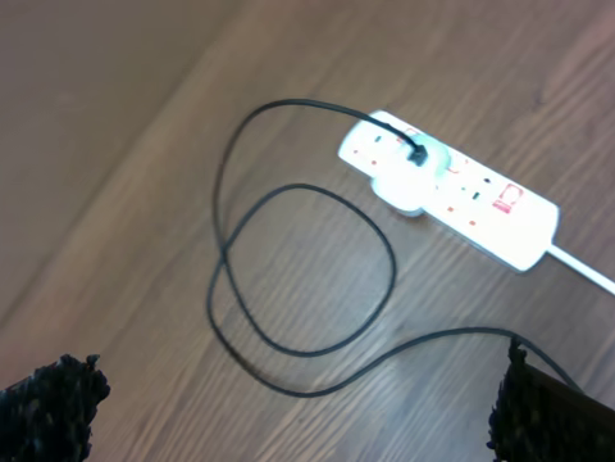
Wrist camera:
how far the surface at [349, 166] from the surface at [427, 118] 9.3 cm.
Which object lies further away from the lens, the surface at [611, 275] or the surface at [80, 249]? The surface at [80, 249].
Relative to the camera, is the surface at [565, 276] nearer than the surface at [349, 166]? Write 1 for yes and 0 for no. 1
Distance of the surface at [391, 161] relative to the surface at [80, 249]? 41.7 cm.
Which is farther from the spot the photo was taken from, the surface at [391, 161] or the surface at [200, 31]? The surface at [200, 31].
Between the surface at [200, 31] and the surface at [565, 276], what's the distance? 49.3 cm.
How far is the surface at [427, 118] from where the picture was taken? 42.8 cm.
